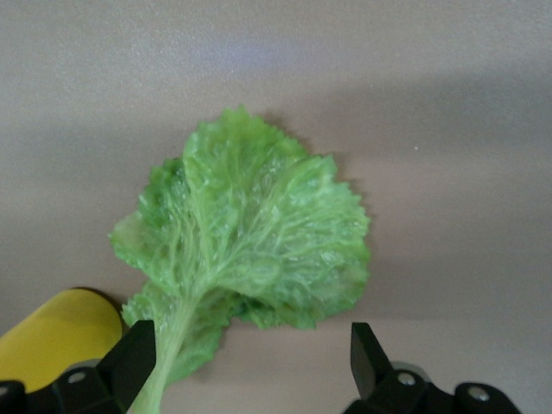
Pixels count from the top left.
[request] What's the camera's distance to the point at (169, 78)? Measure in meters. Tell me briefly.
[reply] That's 0.150 metres.
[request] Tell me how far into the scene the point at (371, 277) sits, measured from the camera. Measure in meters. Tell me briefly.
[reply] 0.174 metres.
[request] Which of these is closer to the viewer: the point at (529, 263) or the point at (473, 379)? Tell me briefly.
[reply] It looks like the point at (529, 263) is nearer.
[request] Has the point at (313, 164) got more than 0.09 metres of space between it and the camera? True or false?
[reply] true
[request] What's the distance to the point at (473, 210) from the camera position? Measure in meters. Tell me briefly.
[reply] 0.155 metres from the camera.
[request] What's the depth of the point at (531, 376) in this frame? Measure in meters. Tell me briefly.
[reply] 0.183 metres, roughly.
